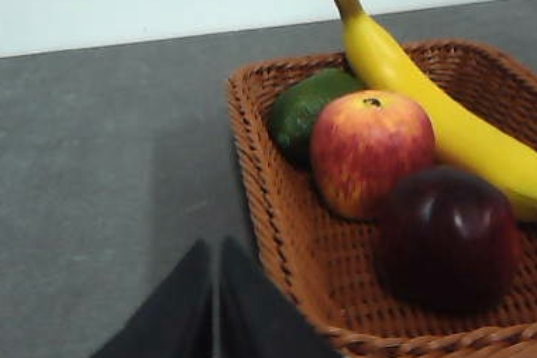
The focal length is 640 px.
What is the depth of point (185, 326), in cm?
8.9
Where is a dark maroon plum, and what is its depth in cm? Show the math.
Position in the image: (448, 250)
Endpoints: (448, 167), (448, 310)
Size in the image = 310 - 167 = 143 px
Actual size ≈ 6.4 cm
Depth = focal length × actual size / size in the image = 640 × 6.4 / 143 = 28.6 cm
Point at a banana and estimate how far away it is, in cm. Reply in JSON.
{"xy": [470, 144], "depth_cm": 36.4}
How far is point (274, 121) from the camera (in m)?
0.417
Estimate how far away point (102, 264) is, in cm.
37.2
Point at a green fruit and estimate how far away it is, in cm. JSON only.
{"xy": [298, 106], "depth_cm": 41.1}
